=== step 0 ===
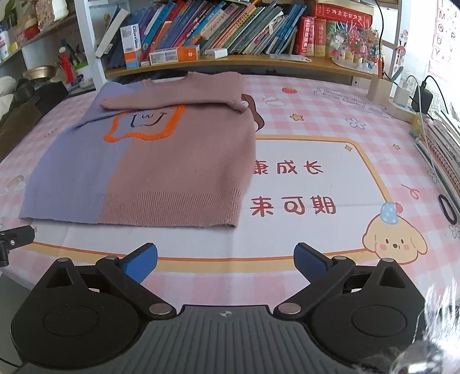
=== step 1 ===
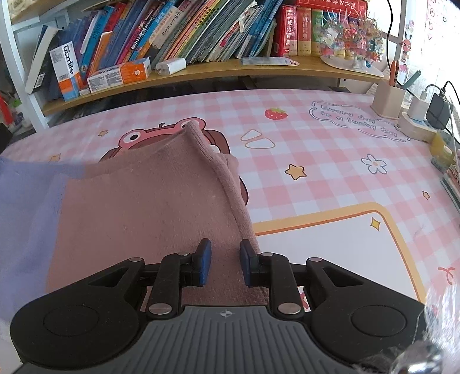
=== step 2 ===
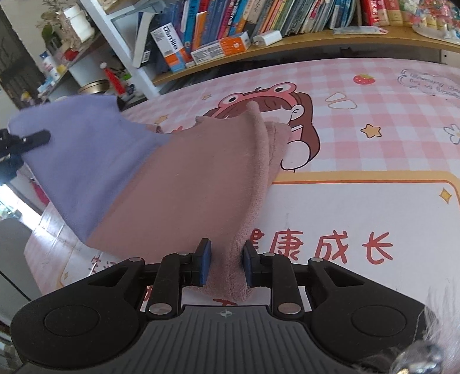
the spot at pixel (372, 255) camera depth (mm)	131
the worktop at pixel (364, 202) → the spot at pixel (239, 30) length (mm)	505
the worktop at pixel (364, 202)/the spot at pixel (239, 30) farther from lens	spot at pixel (239, 30)
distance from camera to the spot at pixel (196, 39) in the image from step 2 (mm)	493
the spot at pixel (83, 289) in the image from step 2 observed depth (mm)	55
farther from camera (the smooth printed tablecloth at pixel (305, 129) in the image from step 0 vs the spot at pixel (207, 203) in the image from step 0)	smooth printed tablecloth at pixel (305, 129) in the image from step 0
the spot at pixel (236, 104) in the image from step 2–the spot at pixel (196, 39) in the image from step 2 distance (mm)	311
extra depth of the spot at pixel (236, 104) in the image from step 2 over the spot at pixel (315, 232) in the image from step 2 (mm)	188
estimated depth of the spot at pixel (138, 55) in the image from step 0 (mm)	547
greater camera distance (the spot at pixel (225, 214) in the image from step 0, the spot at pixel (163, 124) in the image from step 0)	spot at pixel (163, 124) in the image from step 0
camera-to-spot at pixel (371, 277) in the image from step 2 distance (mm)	121
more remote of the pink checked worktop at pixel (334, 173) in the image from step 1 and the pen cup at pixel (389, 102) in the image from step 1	pen cup
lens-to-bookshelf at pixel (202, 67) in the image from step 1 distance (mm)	426
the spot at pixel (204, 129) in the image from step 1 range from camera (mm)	316
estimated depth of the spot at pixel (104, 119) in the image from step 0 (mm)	385
